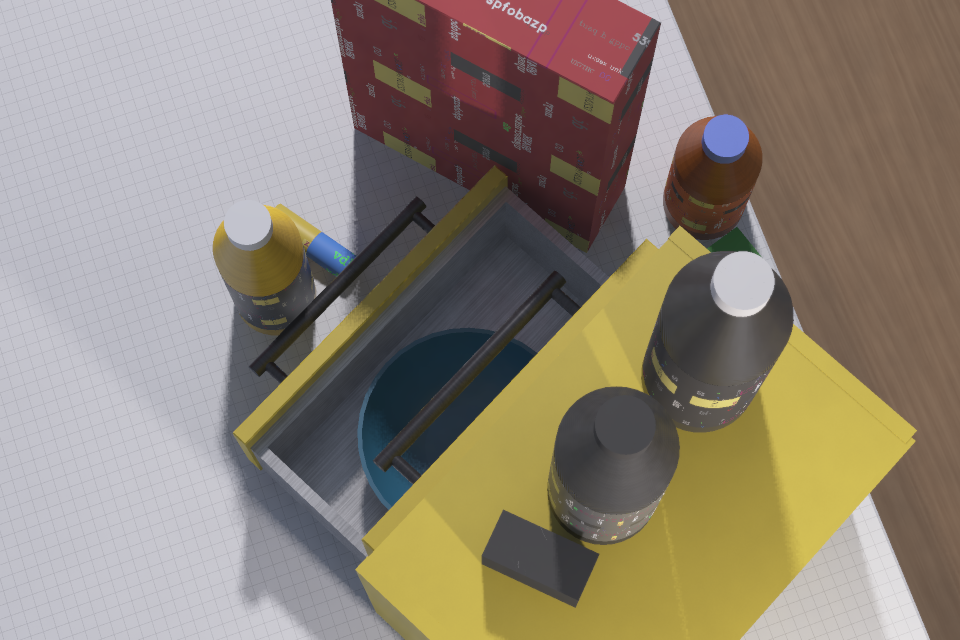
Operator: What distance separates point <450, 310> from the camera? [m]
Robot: Along the camera's viewing axis, point <450, 310> is 1.38 metres out.
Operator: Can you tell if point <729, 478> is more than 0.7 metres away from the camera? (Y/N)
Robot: Y
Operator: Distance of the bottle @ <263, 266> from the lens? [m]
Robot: The distance from the camera to the bottle @ <263, 266> comes out to 1.26 metres.
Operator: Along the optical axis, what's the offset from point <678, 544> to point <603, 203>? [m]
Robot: The depth offset of point <603, 203> relative to point <678, 544> is 0.21 metres.
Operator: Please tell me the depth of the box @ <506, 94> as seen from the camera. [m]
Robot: Seen from the camera, the box @ <506, 94> lies at a depth of 1.20 metres.
